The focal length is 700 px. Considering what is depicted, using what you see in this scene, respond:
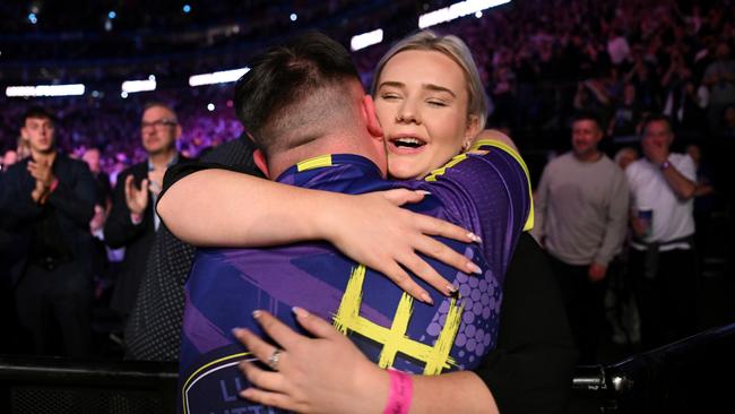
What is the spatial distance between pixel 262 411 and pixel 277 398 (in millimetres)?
61

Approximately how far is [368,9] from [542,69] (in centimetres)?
1487

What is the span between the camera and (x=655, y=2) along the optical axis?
11.1 metres

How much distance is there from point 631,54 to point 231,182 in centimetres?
1034

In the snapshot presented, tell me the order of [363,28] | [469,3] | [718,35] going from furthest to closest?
[363,28]
[469,3]
[718,35]

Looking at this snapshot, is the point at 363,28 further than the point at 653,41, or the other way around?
the point at 363,28

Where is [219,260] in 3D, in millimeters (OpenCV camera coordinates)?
(-264, 96, 1253)

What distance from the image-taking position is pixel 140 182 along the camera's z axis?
442 cm

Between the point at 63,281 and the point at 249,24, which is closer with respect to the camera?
the point at 63,281

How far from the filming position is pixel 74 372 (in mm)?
1897

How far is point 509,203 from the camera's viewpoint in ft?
4.38

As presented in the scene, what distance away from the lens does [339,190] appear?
1.27 m

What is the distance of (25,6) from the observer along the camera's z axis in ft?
116

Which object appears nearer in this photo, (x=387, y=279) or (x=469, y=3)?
(x=387, y=279)

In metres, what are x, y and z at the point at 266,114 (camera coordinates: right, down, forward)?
(-0.19, -0.17, 1.29)

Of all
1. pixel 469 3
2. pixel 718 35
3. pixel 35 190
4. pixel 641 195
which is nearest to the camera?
pixel 35 190

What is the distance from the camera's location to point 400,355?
1.19 meters

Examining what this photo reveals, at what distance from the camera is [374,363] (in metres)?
1.18

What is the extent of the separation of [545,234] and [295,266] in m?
5.03

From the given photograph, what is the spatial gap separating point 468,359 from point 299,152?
483 mm

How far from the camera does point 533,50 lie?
1334 centimetres

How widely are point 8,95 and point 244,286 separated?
36.9m

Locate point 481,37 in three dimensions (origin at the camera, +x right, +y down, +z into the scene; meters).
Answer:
(2.65, -3.95, 16.36)
